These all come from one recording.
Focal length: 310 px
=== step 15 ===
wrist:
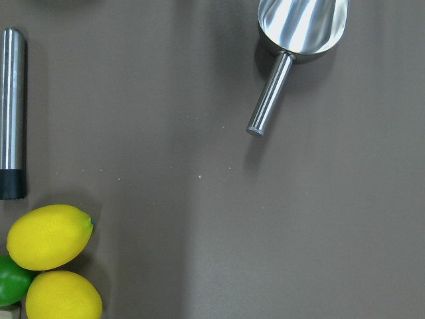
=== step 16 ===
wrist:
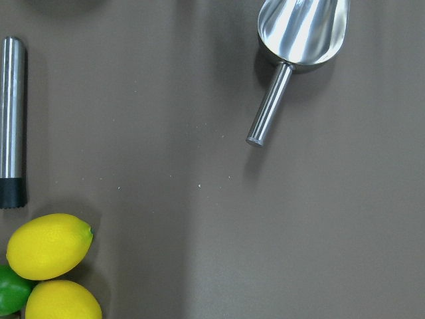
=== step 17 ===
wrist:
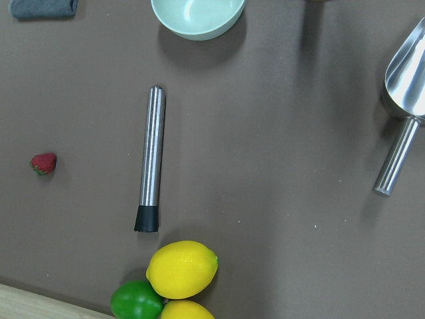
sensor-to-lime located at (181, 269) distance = 363 mm.
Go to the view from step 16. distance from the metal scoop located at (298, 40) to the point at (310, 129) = 104 mm.
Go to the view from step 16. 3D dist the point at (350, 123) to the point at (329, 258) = 161 mm.
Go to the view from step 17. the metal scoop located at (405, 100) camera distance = 364 mm.
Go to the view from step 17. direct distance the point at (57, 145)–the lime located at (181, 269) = 284 mm.
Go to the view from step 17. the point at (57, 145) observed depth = 483 mm.
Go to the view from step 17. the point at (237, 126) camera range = 429 mm.
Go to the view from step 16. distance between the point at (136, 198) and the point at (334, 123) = 255 mm.
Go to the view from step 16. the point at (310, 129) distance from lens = 367 mm.
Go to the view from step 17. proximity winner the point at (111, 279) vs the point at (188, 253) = The point at (188, 253).
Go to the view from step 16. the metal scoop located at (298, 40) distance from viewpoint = 351 mm.
